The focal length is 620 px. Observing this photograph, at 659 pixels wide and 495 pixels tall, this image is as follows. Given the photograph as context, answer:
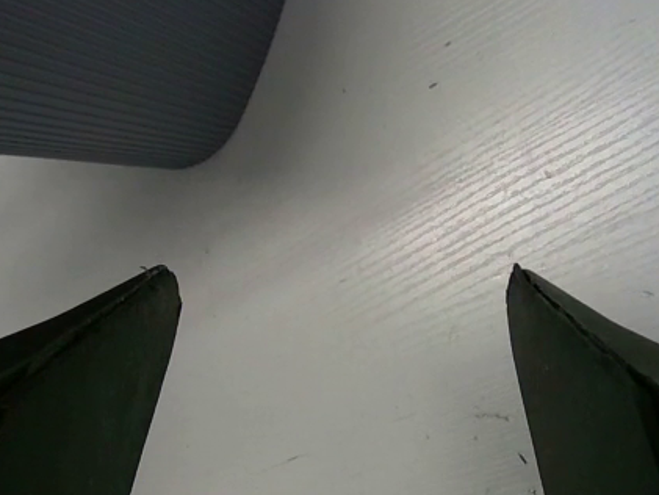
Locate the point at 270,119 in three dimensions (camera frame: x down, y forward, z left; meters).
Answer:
(-0.073, 0.350, 0.034)

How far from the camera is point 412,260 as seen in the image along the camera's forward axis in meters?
0.303

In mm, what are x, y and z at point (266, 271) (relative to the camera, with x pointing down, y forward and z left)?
(13, 348, 35)

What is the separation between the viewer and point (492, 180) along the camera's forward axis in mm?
283

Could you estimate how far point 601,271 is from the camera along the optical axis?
257 millimetres

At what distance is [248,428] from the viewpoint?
35.2 cm

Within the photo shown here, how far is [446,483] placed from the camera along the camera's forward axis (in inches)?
11.49

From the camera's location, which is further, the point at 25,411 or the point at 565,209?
the point at 565,209

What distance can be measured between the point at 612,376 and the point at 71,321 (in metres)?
0.087

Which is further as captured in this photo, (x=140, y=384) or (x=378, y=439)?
(x=378, y=439)

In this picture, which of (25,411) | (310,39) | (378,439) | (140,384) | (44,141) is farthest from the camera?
(310,39)

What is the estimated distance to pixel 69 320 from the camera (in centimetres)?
10.9

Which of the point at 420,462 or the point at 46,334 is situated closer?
the point at 46,334

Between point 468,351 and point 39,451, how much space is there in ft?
0.737

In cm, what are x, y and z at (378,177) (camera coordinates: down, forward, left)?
(-3.6, 31.4, -2.5)

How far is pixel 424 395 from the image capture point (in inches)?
11.74

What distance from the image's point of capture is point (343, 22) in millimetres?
327

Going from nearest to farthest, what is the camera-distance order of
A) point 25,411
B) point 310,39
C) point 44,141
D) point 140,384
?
point 25,411 → point 140,384 → point 44,141 → point 310,39

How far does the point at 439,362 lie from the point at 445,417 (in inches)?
1.01

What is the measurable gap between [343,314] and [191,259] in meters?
0.109

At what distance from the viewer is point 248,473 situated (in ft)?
1.153

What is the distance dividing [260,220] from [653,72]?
21.3 cm

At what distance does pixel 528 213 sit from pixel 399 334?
86 mm
